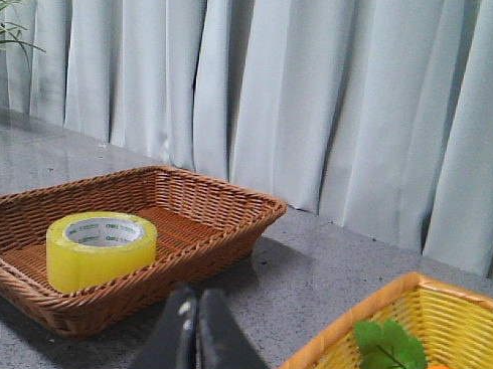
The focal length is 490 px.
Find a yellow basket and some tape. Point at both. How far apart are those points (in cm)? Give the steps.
Yellow basket: pixel (463, 327), depth ~ 42.1 cm
Tape: pixel (103, 236), depth ~ 53.3 cm
Difference across the image ~ 33.3 cm
Depth difference = 53.3 - 42.1 = 11.2 cm
Straight-line distance = sqrt(difference across the image**2 + depth difference**2) = sqrt(33.3**2 + 11.2**2) = 35.1 cm
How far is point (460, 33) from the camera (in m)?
0.576
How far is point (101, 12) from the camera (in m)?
1.027
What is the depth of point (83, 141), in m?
1.107
